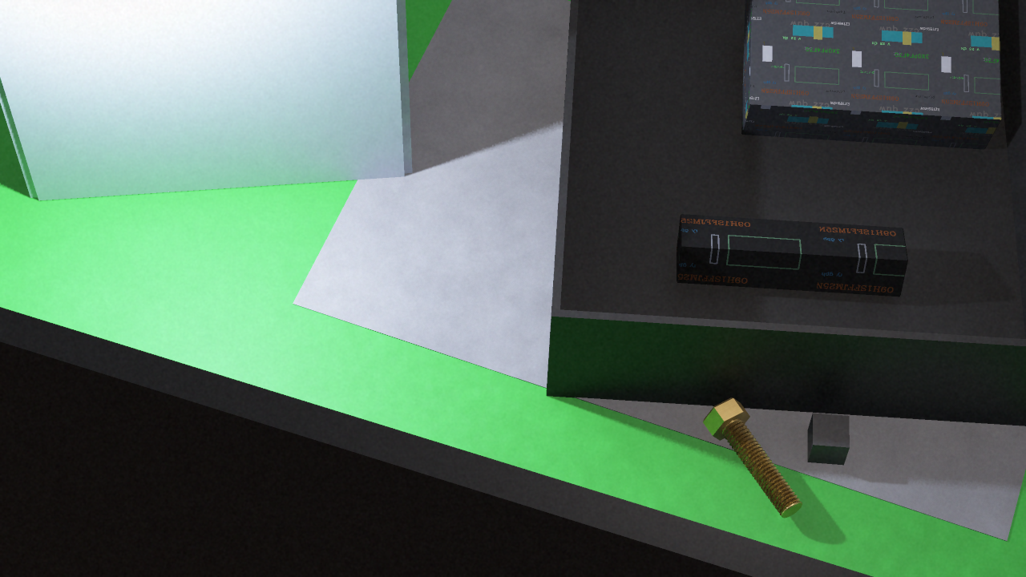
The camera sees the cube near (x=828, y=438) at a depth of 1.53 metres.
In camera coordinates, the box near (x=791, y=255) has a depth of 1.60 metres.
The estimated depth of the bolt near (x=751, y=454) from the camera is 1.53 metres.
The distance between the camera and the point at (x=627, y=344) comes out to 1.51 metres.
